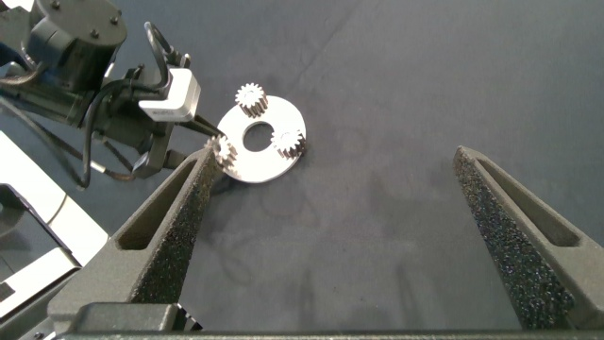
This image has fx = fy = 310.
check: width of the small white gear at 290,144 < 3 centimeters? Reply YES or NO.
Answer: NO
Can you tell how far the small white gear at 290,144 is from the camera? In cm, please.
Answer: About 39.9 centimeters.
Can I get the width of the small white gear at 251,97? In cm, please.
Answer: Roughly 4.0 centimeters.
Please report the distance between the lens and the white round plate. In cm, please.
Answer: Looks like 42.4 centimeters.
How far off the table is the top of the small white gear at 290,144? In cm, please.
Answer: Its top is 3.6 centimeters up.
